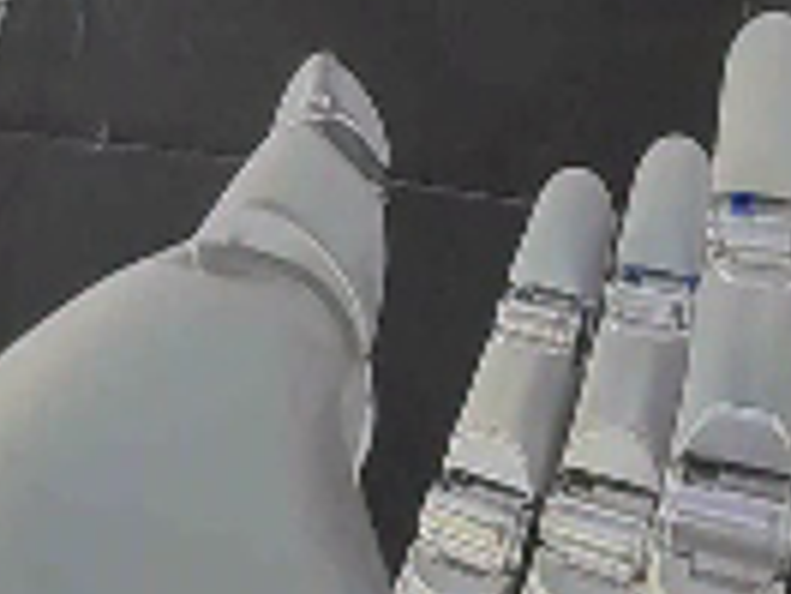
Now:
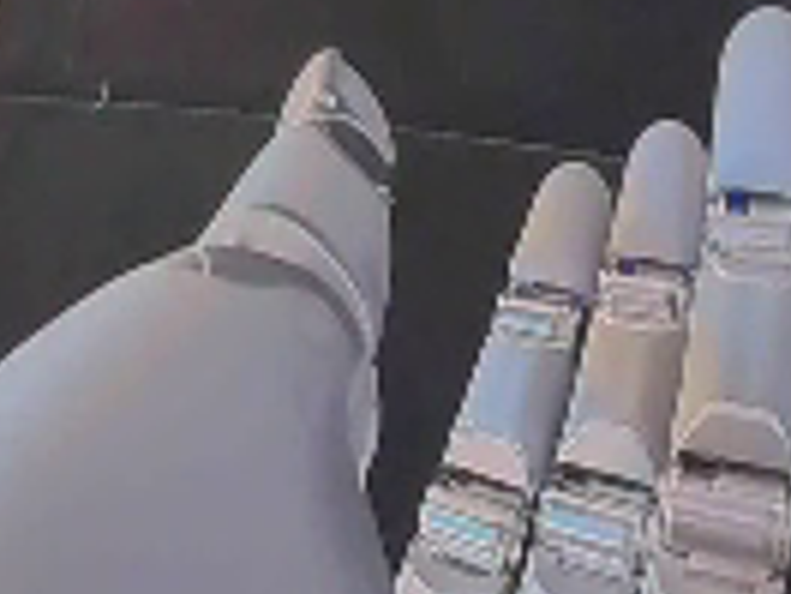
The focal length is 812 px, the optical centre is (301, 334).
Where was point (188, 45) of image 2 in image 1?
[188, 89]
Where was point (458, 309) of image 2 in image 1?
[448, 358]
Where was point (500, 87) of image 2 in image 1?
[493, 141]
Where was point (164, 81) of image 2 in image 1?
[163, 124]
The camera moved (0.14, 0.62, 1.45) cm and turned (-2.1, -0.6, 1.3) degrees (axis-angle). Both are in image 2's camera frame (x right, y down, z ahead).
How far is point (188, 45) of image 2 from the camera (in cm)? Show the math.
Match in image 1: (188, 89)
Lens distortion: too large to triangulate
Depth by eye ≈ 94.5 cm
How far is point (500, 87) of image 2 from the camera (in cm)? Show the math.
Match in image 1: (493, 141)
Lens distortion: too large to triangulate
Depth by eye ≈ 76.2 cm
